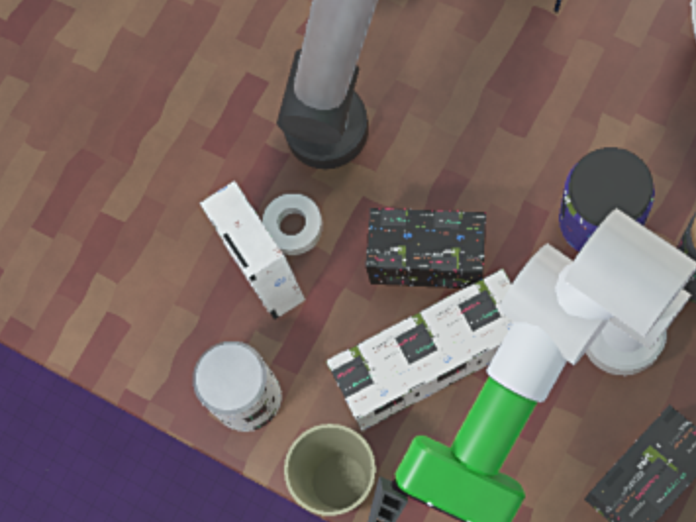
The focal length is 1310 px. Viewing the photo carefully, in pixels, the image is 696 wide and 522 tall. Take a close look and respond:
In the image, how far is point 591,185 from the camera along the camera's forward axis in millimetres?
1303

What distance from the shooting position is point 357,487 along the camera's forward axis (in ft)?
4.404

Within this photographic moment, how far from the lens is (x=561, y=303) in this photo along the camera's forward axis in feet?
3.114

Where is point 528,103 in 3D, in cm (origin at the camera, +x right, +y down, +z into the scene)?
(19.6, -17.1, 144.9)

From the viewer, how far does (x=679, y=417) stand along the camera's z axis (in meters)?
1.270

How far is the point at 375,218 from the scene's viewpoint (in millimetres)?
1356

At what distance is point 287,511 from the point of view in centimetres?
204.7

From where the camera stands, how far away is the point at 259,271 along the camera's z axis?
1.249m

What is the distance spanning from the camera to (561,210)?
4.479ft

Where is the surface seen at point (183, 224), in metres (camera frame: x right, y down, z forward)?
(-0.182, -0.040, 1.446)

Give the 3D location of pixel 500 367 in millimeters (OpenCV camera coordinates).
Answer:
(113, 79, 974)

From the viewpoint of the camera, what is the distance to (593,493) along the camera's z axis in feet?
4.123
